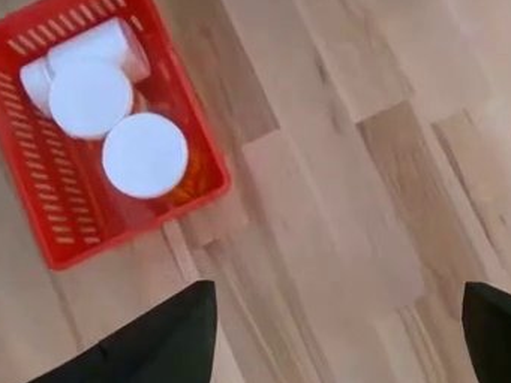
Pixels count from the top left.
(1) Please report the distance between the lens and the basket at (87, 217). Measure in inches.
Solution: about 12.4 in
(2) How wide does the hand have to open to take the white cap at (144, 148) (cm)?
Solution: about 4.5 cm
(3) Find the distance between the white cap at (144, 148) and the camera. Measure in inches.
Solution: about 10.0 in
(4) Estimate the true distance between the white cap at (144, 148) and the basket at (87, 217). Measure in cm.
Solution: about 9.0 cm
